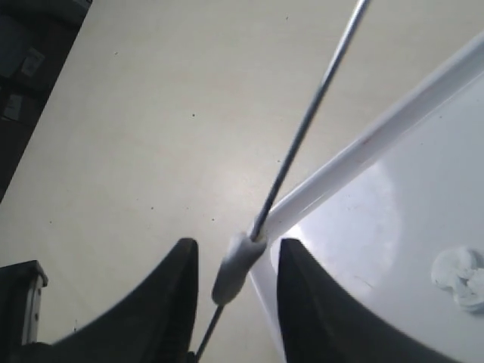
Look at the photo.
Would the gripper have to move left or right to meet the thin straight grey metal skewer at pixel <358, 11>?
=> Right.
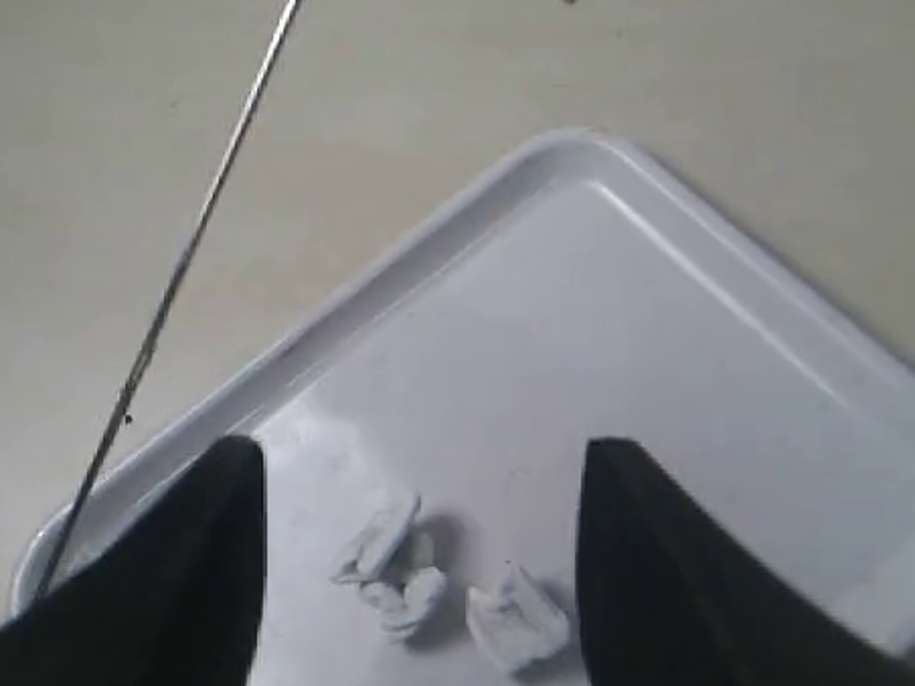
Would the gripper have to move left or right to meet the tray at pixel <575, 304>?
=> Right.
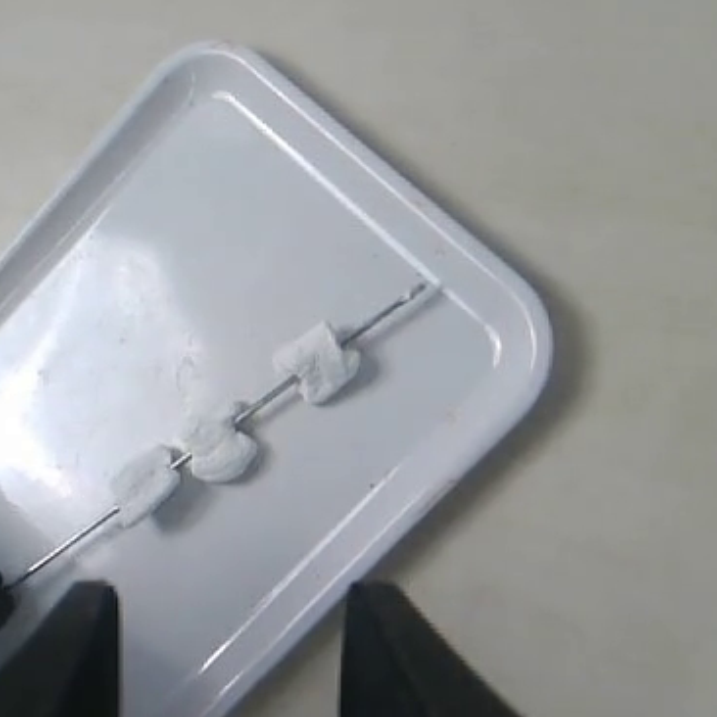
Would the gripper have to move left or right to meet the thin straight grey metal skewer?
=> Right.
